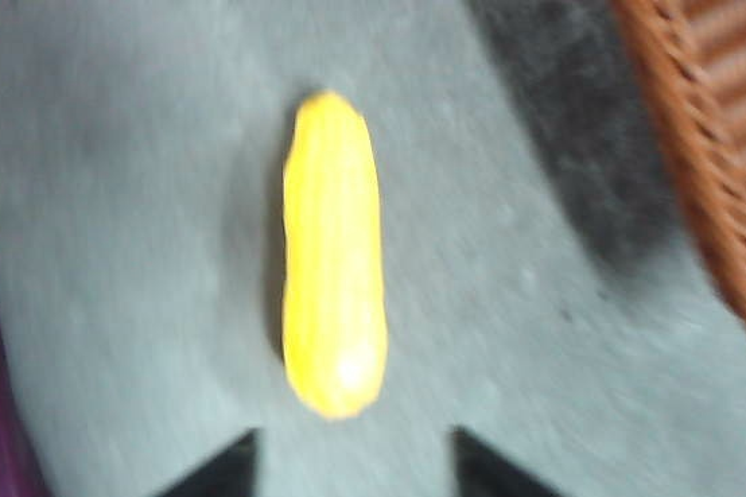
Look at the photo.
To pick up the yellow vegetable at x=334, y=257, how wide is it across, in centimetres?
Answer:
Best guess: 4.0 cm.
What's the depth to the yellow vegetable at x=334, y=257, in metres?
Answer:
Estimated at 0.243 m.
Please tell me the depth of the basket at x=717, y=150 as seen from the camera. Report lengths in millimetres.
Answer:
Depth: 255 mm.
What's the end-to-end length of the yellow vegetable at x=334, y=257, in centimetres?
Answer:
close to 14.1 cm
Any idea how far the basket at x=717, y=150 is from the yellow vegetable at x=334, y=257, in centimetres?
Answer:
roughly 16.5 cm
